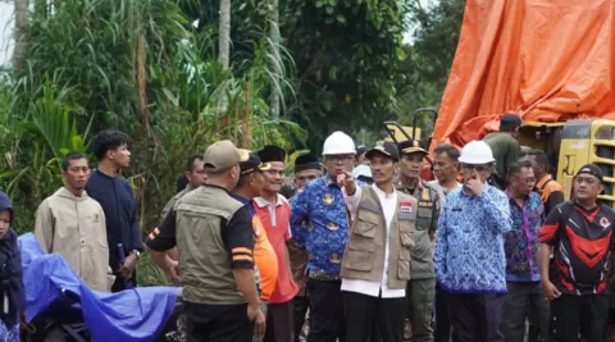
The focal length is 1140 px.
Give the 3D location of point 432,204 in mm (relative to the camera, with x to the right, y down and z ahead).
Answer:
(967, 258, 8832)

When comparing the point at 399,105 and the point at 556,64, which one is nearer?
the point at 556,64

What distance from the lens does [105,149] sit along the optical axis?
823 centimetres

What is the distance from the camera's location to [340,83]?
26204 millimetres

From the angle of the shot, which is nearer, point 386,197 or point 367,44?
point 386,197

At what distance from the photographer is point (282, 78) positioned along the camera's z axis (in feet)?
46.8

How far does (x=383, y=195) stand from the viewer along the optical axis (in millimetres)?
7775

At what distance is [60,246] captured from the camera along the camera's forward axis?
7.66m

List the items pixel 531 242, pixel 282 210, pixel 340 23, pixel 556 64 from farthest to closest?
1. pixel 340 23
2. pixel 556 64
3. pixel 531 242
4. pixel 282 210

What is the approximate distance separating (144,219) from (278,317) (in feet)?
16.9

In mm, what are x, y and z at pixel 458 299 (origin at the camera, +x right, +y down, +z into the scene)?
(1070, 911, 8107)

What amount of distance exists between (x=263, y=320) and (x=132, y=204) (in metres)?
2.20

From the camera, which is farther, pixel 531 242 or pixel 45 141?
pixel 45 141

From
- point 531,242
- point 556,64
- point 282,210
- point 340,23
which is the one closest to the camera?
point 282,210

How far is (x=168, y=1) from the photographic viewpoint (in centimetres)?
1307

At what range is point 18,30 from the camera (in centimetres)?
1333

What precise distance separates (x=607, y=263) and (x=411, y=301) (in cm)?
150

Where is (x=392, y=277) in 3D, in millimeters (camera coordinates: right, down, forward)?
(569, 710, 7614)

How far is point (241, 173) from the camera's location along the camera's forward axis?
22.3ft

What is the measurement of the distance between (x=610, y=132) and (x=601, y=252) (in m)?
2.69

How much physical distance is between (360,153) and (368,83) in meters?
15.5

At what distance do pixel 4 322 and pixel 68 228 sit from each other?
1372 mm

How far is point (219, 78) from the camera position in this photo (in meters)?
13.2
